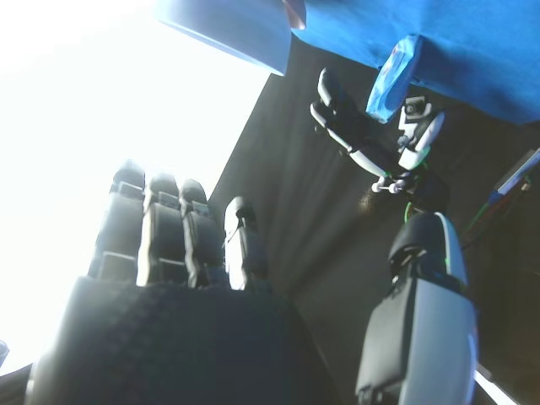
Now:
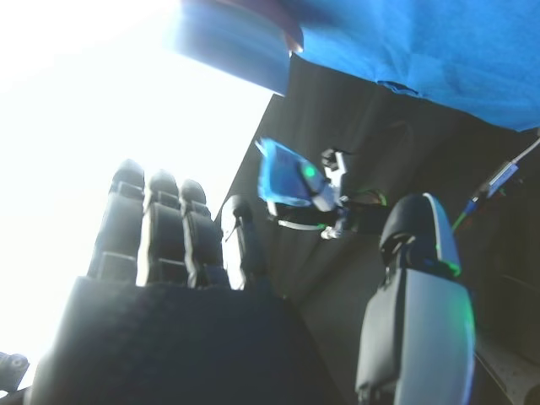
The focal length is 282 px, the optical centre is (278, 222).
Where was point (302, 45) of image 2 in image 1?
[304, 22]
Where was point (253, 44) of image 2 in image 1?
[253, 15]
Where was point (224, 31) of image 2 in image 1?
[223, 0]
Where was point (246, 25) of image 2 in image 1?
out of view
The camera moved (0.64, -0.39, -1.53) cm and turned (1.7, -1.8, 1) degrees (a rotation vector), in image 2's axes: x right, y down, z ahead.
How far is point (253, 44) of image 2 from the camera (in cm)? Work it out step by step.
In image 1: (253, 15)
Lens distortion: small
Corrected for the turn = (253, 15) rotated by (-1.7, 1.8, -1) degrees = (259, 28)
Shift in y = 28 - 44 = -16 px
Pixels from centre = 28 - 222 = -194 px
Depth = (focal length × move down - pixels from centre × move ahead) / shift = (282 × (-0.39) - (-194) × (-1.53)) / (-16) = (-109.98 - 296.82) / (-16) = -406.8 / (-16) = 25.4 cm
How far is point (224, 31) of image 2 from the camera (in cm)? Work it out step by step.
In image 1: (223, 0)
Lens distortion: too large to triangulate
Estimated depth ≈ 24.3 cm
